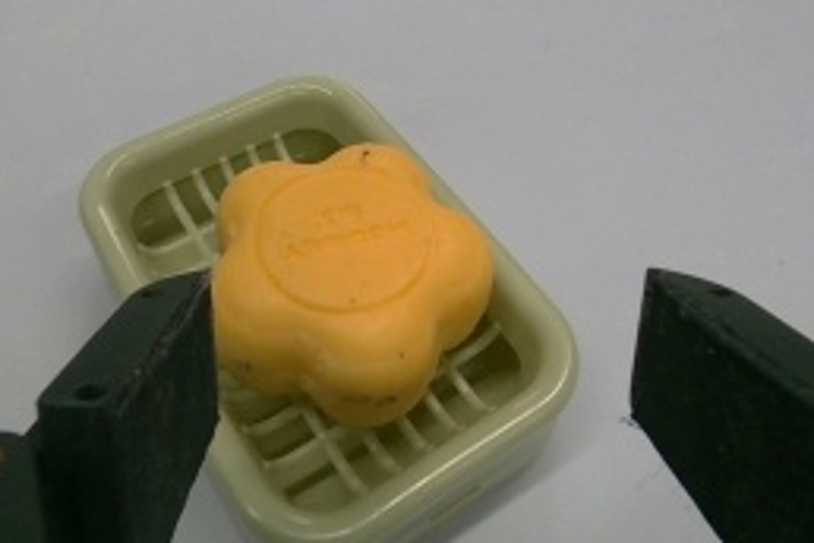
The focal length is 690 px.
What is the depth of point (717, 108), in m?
0.243
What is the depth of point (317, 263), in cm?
14.1
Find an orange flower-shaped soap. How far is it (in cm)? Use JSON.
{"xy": [354, 279], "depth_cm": 13.9}
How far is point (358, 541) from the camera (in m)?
0.134
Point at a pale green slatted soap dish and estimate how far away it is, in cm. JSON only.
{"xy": [443, 481], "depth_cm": 14.0}
